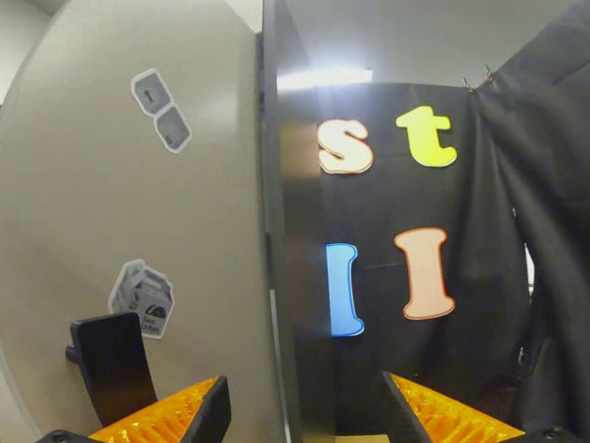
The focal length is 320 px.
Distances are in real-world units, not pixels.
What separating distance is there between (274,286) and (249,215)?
0.076 m

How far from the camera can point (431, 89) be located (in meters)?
1.064

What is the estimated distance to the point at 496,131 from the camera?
0.890 metres

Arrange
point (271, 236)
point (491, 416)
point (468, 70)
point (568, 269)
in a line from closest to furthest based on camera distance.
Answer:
point (271, 236), point (568, 269), point (491, 416), point (468, 70)

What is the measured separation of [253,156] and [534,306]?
3.071 feet

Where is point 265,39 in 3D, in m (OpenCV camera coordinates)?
(-0.036, -0.245, 0.313)

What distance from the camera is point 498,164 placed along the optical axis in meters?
0.900

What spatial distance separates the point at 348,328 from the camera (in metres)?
0.821

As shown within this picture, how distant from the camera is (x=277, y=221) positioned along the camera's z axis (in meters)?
0.279

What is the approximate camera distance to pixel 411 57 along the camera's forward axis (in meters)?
1.105

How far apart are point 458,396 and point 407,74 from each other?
53.76 inches

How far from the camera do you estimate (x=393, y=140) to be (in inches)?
39.51

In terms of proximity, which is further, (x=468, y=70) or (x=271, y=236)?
(x=468, y=70)

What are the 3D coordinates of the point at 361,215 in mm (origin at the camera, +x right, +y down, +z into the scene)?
(202, -24, 937)

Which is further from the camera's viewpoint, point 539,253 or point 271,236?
point 539,253

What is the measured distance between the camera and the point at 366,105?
1.065 m

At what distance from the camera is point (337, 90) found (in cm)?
110.3

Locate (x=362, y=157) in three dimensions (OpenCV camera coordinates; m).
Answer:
(0.218, -0.241, 0.990)

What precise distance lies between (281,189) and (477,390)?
0.980m

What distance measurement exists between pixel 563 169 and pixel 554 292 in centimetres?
37.4

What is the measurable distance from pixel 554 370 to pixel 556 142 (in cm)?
71.6

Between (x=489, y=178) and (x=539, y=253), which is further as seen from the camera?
(x=489, y=178)

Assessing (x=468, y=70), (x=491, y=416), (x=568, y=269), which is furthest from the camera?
(x=468, y=70)
